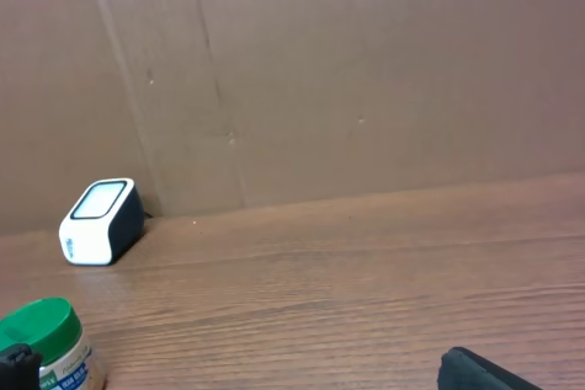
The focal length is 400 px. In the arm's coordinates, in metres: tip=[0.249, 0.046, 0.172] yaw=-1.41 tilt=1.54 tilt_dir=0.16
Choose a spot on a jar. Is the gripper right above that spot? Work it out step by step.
Jar: pixel (43, 325)
Where the gripper would land: below the image
Error right in the image ≈ -0.187 m
Error up in the image ≈ 0.174 m
Image right, in the arm's axes = (cos(yaw), sin(yaw)) = (cos(-1.41), sin(-1.41)) = (0.160, -0.987)
Image up, in the arm's axes = (-sin(yaw), cos(yaw)) = (0.987, 0.160)
Move = error right × image right + error up × image up = -0.187 × (0.160, -0.987) + 0.174 × (0.987, 0.160) = (0.142, 0.212) m
Goal = tip + move = (0.249, 0.046) + (0.142, 0.212) = (0.391, 0.258) m
Distance to move = √(0.142² + 0.212²) = 0.255 m
Lined up (within 0.02 m)? 0.255 ≥ 0.02, so no
